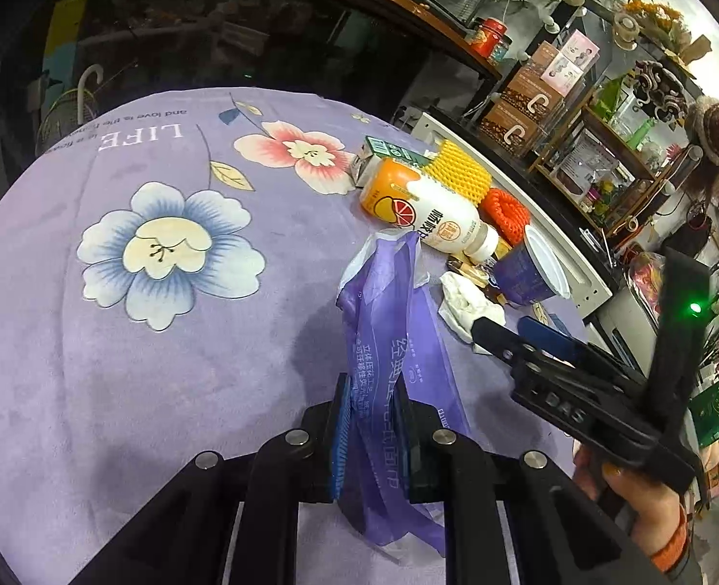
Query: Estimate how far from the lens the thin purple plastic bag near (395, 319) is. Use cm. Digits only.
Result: 11.4
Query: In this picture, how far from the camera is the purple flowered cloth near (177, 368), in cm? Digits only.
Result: 13.1
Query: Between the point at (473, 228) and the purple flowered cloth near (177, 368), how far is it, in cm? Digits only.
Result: 26.3
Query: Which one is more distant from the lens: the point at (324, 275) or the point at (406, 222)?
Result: point at (406, 222)
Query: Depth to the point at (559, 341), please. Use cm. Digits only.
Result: 18.9
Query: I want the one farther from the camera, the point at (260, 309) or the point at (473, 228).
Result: point at (473, 228)
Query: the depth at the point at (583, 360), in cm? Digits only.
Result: 16.8
